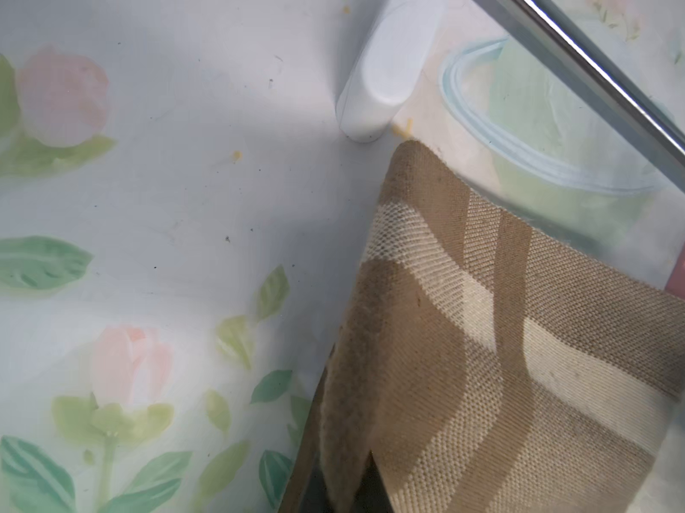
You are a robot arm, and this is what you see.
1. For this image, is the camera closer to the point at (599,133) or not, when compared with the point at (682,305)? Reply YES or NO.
NO.
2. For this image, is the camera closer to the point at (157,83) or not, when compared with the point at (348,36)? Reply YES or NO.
YES.
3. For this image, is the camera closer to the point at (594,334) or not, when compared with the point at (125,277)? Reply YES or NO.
NO.
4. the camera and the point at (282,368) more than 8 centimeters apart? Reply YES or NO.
YES.
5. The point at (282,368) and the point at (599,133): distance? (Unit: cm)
32
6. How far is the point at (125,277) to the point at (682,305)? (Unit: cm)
35
